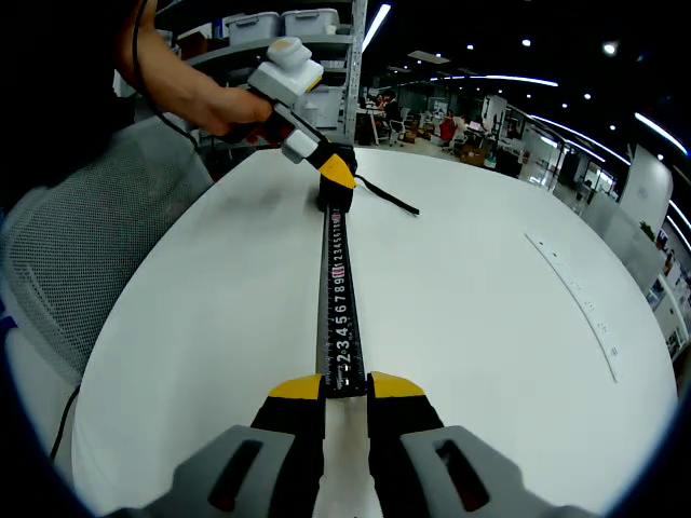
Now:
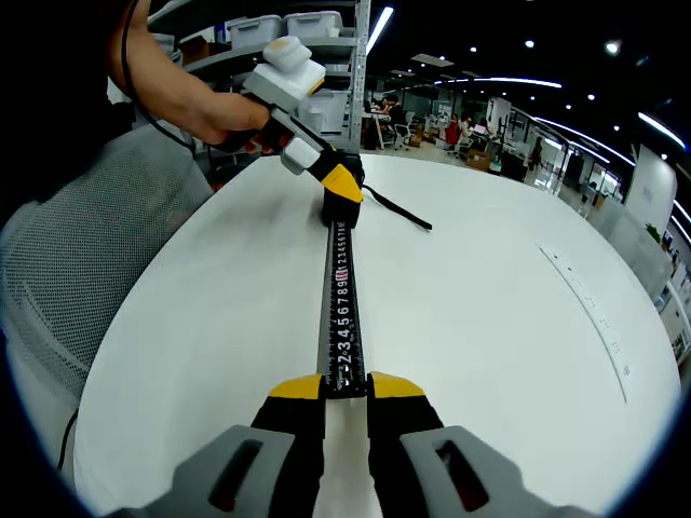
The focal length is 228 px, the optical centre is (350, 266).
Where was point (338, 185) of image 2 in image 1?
[333, 172]
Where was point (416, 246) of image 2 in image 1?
[410, 235]
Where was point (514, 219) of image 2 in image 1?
[504, 210]
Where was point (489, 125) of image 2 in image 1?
[484, 122]
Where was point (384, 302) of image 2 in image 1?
[378, 280]
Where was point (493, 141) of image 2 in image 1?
[488, 138]
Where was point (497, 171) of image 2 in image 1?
[491, 167]
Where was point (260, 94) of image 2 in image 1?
[264, 90]
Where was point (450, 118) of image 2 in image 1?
[446, 114]
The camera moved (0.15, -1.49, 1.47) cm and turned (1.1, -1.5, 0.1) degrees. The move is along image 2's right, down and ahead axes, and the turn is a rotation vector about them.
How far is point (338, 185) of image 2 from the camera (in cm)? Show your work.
Same point in image 1: (333, 172)
Lens distortion: small
Corrected for the turn = (333, 172) rotated by (-1.1, 1.5, -0.1) degrees = (339, 177)
Disparity in y = 177 - 185 = -8 px, too small to triangulate
Estimated depth ≈ 23.9 cm
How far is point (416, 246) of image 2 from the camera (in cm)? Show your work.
Same point in image 1: (410, 235)
Lens distortion: small
Corrected for the turn = (410, 235) rotated by (-1.1, 1.5, -0.1) degrees = (416, 239)
Disparity in y = 239 - 246 = -7 px, too small to triangulate
Estimated depth ≈ 26.7 cm
